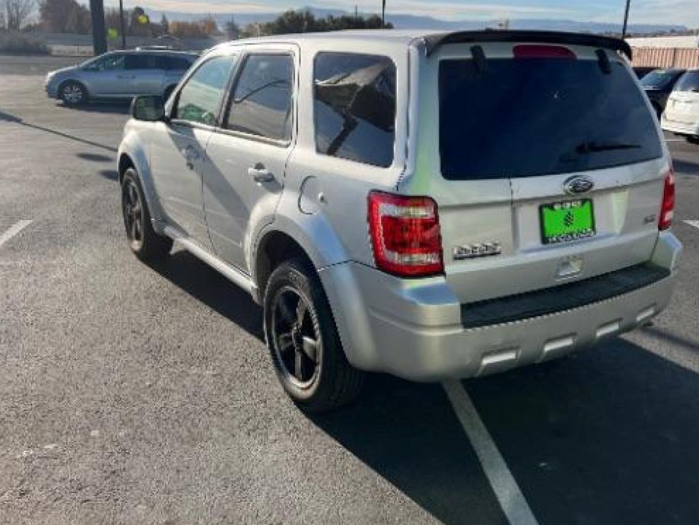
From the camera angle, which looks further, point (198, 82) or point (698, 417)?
point (198, 82)

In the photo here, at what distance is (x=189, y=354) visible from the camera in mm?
4153

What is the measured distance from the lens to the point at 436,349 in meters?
2.73

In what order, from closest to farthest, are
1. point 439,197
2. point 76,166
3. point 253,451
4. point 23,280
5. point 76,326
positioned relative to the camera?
point 439,197, point 253,451, point 76,326, point 23,280, point 76,166

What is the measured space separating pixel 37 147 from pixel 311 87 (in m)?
10.3

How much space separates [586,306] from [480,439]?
2.76 feet

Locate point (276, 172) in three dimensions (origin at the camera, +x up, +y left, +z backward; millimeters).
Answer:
(461, 371, -3426)

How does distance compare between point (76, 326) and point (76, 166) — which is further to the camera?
point (76, 166)

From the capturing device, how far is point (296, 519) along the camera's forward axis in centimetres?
272

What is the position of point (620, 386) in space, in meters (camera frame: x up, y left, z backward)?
(-0.72, -1.57, -3.77)

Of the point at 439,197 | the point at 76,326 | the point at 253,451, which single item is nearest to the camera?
the point at 439,197

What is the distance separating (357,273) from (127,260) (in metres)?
3.57

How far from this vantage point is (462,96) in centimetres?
278

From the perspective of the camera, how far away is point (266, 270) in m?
3.73

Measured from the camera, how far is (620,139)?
3.19 meters

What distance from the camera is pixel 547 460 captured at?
3082 millimetres

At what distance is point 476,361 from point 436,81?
119cm

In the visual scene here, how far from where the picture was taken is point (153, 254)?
5696 mm

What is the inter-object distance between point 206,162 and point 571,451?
2704 mm

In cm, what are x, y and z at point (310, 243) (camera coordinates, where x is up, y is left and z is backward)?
(9, 18, -311)

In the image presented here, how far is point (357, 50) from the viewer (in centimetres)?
310

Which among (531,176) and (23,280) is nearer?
(531,176)

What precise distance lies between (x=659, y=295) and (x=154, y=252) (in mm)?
3988
